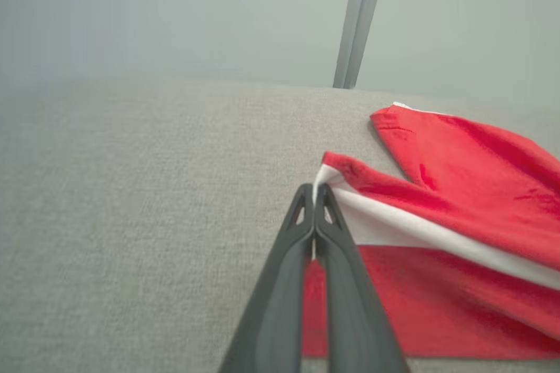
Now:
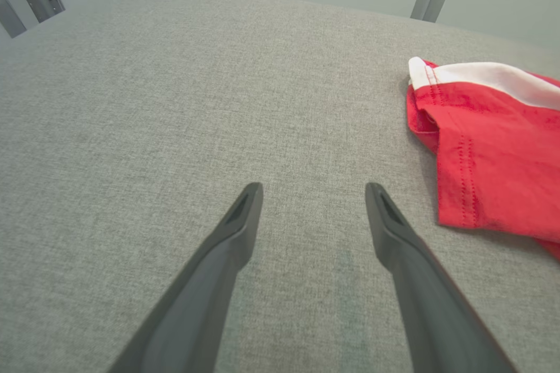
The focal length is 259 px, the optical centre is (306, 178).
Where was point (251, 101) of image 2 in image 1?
[178, 221]
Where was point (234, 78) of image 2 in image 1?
[158, 195]
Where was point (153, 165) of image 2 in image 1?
[70, 328]
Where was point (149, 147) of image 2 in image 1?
[64, 304]
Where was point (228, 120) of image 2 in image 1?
[153, 250]
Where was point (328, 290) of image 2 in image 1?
out of view
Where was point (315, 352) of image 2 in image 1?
out of view
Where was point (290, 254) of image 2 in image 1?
out of view
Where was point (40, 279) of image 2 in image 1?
out of view
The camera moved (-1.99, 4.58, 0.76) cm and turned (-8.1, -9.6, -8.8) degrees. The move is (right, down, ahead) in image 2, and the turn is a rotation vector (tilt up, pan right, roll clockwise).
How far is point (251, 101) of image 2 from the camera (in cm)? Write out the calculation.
Same point in image 1: (178, 221)
Lens distortion: small
Corrected for the turn = (178, 221) rotated by (8.1, 9.6, 8.8) degrees = (227, 167)
Shift in y = 167 − 101 = 66 px
Pixels from centre = 167 − 178 = -11 px
Depth = (focal length × move down − pixels from centre × move ahead) ÷ shift = (259 × 4.58 − (-11) × 0.76) ÷ 66 = (1186.22 − (-8.36)) ÷ 66 = 1194.58 ÷ 66 = 18.1 cm
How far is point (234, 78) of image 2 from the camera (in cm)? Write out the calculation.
Same point in image 1: (158, 195)
Lens distortion: small
Corrected for the turn = (158, 195) rotated by (8.1, 9.6, 8.8) degrees = (212, 140)
Shift in y = 140 − 78 = 62 px
Pixels from centre = 140 − 178 = -38 px
Depth = (focal length × move down − pixels from centre × move ahead) ÷ shift = (259 × 4.58 − (-38) × 0.76) ÷ 62 = (1186.22 − (-28.88)) ÷ 62 = 1215.1 ÷ 62 = 19.6 cm
